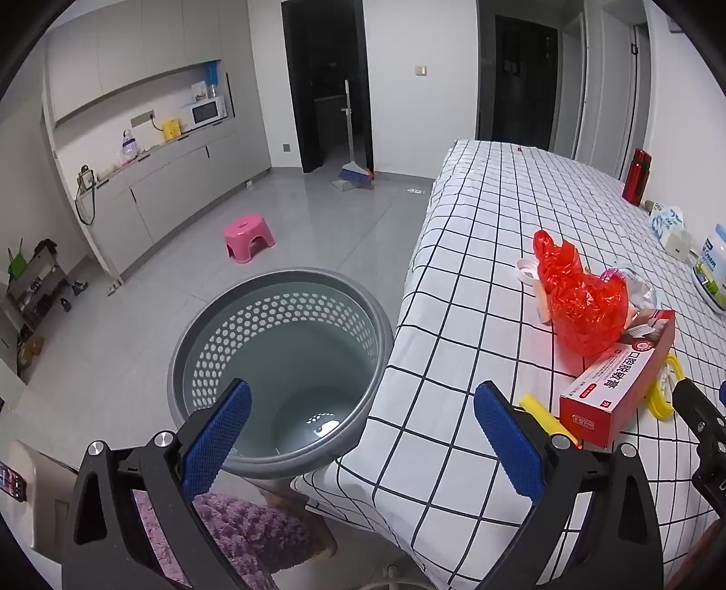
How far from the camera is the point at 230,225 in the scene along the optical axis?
1.628 metres

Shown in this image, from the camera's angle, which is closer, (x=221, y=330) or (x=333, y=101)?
(x=221, y=330)

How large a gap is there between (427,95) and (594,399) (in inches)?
93.72

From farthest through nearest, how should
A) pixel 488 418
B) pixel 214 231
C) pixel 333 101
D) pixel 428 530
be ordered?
pixel 333 101 > pixel 214 231 > pixel 428 530 > pixel 488 418

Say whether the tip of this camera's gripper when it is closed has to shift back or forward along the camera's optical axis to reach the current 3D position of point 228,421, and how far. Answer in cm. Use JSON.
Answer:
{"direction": "back", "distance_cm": 4.4}

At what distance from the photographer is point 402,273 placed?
1.468 metres

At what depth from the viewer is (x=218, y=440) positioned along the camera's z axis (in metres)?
0.077

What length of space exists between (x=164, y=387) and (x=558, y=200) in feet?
5.203

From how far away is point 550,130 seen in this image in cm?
233.6

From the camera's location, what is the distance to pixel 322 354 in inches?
17.66

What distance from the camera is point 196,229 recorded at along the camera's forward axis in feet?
6.722

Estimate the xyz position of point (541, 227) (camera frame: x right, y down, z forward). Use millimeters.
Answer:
(296, -128, 382)

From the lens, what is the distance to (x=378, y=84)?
1.794 m

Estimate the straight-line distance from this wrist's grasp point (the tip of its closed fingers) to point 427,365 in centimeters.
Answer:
11.2

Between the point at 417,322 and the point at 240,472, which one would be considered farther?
the point at 417,322

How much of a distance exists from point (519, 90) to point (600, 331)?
11.949ft

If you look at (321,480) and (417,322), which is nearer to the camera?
(321,480)

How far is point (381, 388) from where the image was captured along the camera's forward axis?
215mm

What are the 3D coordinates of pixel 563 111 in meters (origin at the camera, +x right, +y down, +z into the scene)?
(2.246, -2.157, 1.938)

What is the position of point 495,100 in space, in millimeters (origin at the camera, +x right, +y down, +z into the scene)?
(1582, -2435, 2402)

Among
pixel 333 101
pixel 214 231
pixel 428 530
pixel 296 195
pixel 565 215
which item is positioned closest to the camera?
pixel 428 530

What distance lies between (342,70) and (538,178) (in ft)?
9.748

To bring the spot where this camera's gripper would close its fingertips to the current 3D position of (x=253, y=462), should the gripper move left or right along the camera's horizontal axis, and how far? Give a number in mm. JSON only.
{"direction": "left", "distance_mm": 92}

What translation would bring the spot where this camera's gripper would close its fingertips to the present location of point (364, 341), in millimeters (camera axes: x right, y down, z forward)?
(1, 14, 231)

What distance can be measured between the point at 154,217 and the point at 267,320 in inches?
87.21

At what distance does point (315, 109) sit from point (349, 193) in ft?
4.018

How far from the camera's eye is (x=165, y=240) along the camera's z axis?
193.1 cm
